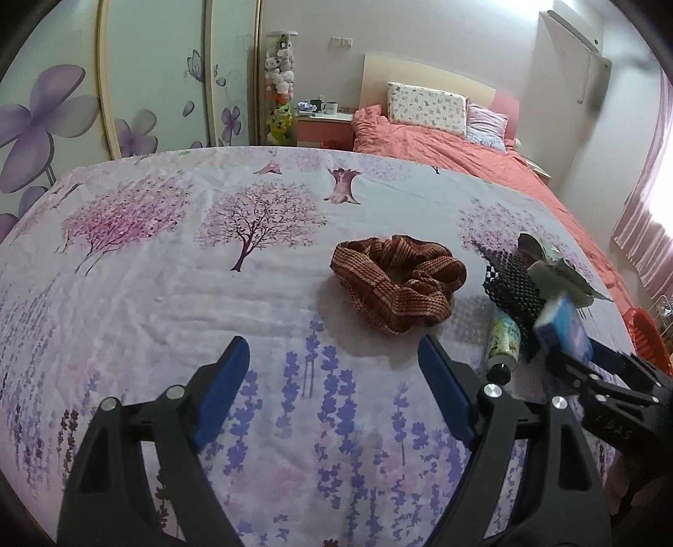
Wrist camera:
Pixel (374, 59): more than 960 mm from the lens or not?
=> Yes
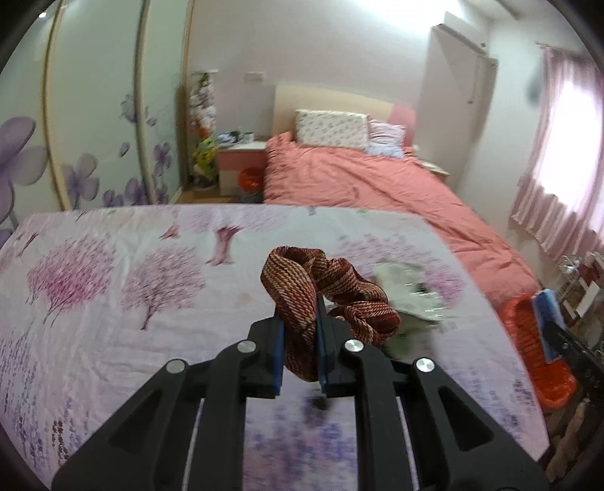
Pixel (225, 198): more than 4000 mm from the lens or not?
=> No
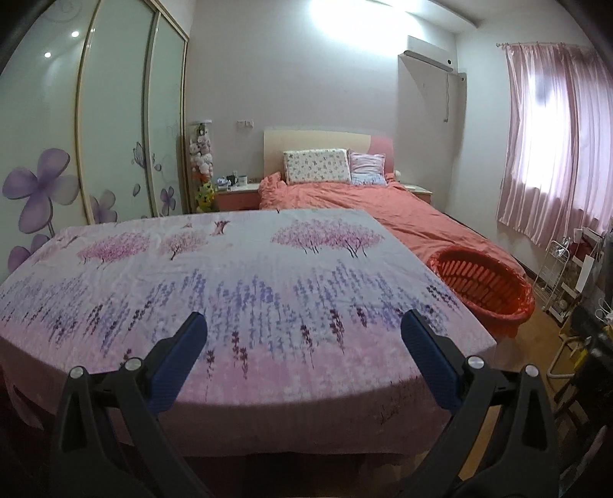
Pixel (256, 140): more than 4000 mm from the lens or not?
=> No
